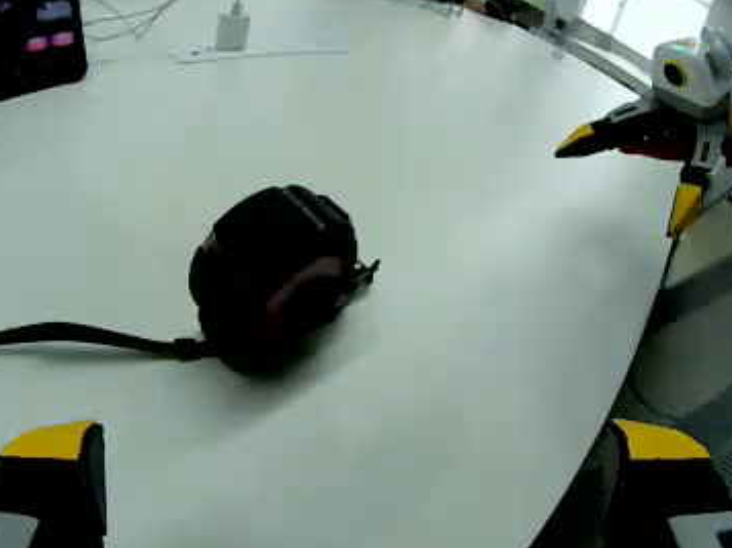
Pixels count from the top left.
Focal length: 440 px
Operator: What's the range from the camera to the point at (491, 235)? Reply in plain English.
Robot: The point at (491, 235) has a depth from the camera of 38 centimeters.
Operator: Of the point at (489, 343) and the point at (76, 91), which is a longer way from the camera? Reply in plain English.
Robot: Of the point at (489, 343) and the point at (76, 91), the camera is farther from the point at (76, 91).
Operator: The point at (333, 520) or the point at (429, 294): which one is nearer the camera? Reply in plain English.
Robot: The nearer to the camera, of the point at (333, 520) and the point at (429, 294), is the point at (333, 520).
Operator: Could you check which is nearer to the camera, the point at (107, 44) or the point at (374, 245)? Reply in plain English.
Robot: The nearer to the camera, of the point at (107, 44) and the point at (374, 245), is the point at (374, 245).
Operator: The point at (107, 44) to the point at (76, 91), how far? Reply in plain English.
Robot: Measured in 3D, the distance from the point at (107, 44) to the point at (76, 91) is 17 centimeters.
Operator: How far is it from the point at (429, 294) over to the point at (333, 520)? Reply in plain English.
Robot: Between the point at (429, 294) and the point at (333, 520), the distance is 17 centimeters.
